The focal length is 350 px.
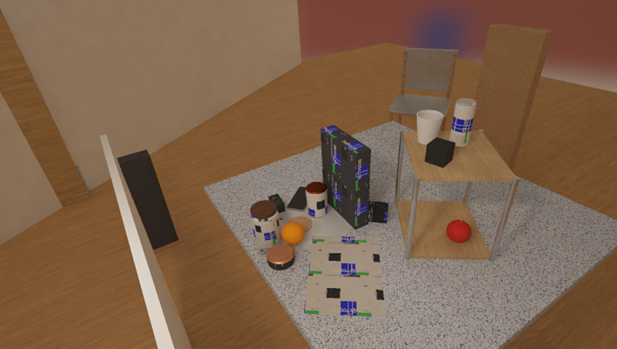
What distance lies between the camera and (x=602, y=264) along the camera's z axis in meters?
1.955

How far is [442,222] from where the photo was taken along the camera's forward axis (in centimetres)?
117.1

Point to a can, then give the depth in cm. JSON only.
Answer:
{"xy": [281, 257], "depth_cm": 104.6}

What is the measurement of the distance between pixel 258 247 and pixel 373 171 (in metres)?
0.610

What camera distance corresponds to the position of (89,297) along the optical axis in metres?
1.974

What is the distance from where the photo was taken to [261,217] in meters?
1.058

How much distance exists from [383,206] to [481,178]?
397 mm

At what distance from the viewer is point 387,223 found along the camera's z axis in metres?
1.197

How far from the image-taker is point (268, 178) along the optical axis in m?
1.484

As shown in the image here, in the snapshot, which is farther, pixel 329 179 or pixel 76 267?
pixel 76 267

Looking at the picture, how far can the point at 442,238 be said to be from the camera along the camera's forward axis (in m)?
1.105

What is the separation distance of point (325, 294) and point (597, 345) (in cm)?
145.1

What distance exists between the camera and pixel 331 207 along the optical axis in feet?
4.231

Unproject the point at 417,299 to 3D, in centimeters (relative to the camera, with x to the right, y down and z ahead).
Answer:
(28.9, 33.1, 93.5)

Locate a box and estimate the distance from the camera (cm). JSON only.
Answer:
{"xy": [278, 202], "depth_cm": 127.2}

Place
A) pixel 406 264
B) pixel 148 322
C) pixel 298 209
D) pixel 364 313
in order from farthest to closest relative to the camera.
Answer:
pixel 148 322, pixel 298 209, pixel 406 264, pixel 364 313

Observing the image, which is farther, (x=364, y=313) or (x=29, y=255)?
(x=29, y=255)

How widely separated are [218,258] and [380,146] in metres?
1.213

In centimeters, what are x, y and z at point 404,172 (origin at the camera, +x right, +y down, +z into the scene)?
(39.9, -0.8, 145.9)
